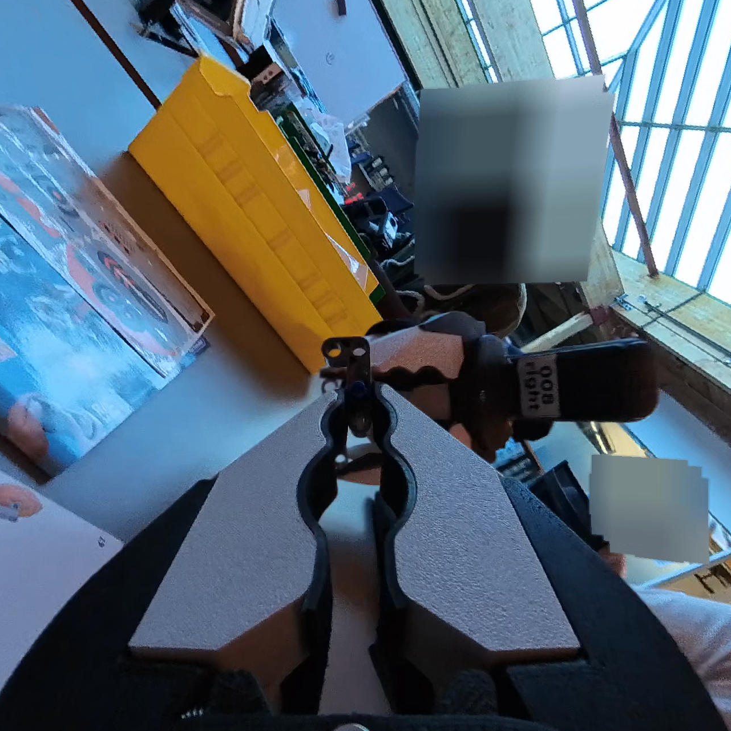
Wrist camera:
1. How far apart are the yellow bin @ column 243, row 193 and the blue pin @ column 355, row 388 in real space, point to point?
36 cm
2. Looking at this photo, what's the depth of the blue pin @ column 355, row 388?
14 cm
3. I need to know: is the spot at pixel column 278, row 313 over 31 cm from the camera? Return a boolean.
True
